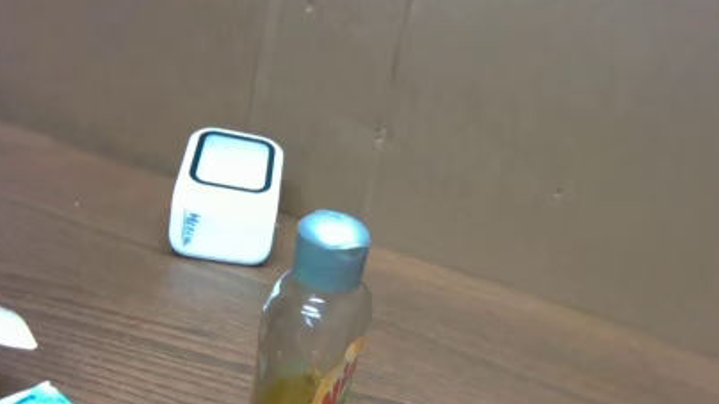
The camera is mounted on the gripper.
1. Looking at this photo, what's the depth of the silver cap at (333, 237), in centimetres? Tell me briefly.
It's roughly 23.4 cm from the lens.
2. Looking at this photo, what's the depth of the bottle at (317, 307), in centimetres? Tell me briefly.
It's roughly 23.9 cm from the lens.
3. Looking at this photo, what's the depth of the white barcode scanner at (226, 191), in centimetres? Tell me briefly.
It's roughly 51.0 cm from the lens.
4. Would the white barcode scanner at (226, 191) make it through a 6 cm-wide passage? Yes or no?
No
